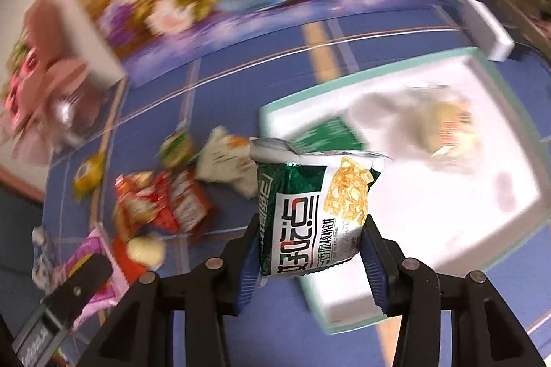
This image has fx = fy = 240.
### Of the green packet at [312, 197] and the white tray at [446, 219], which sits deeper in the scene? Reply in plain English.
Seen from the camera, of the green packet at [312, 197] and the white tray at [446, 219] the further one is the white tray.

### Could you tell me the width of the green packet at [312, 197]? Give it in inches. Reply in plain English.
Measured across, the green packet at [312, 197] comes to 1.9 in.

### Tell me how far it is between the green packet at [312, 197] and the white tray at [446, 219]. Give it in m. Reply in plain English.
Measured in 3D, the distance from the green packet at [312, 197] to the white tray at [446, 219] is 0.170 m.

